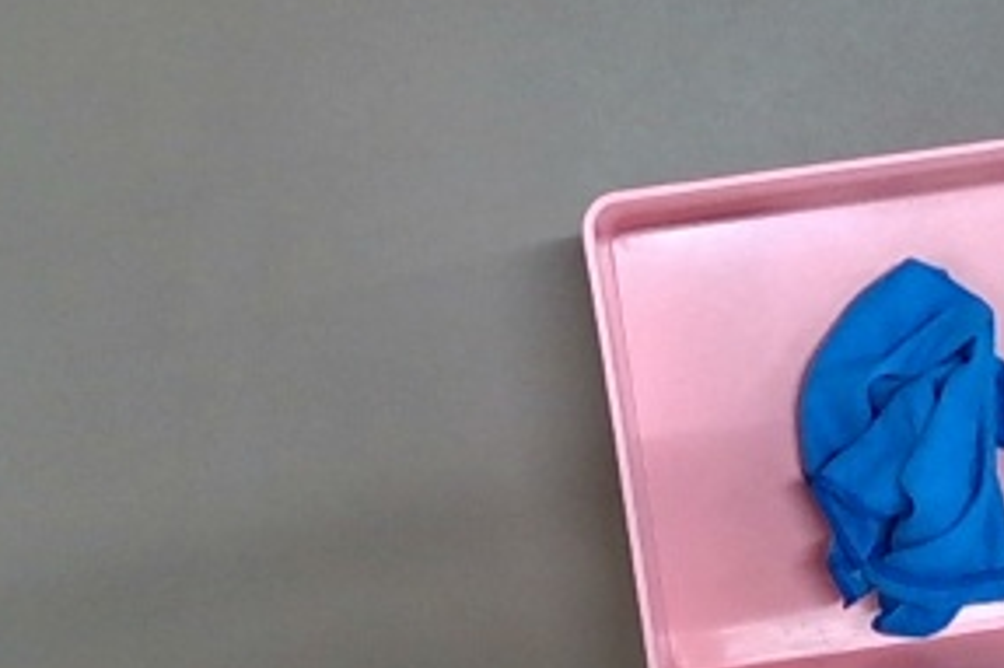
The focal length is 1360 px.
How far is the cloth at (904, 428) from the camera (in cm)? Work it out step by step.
Actual span ≈ 14.8 cm
Endpoints: (847, 308), (985, 599)
Apparent span = √((985 − 847)² + (599 − 308)²) = 322 px
Depth = focal length × actual span ÷ apparent span = 1360 × 14.8 ÷ 322 = 62.5 cm
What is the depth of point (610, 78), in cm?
61.7
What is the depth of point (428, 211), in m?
0.623
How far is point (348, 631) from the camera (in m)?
0.647
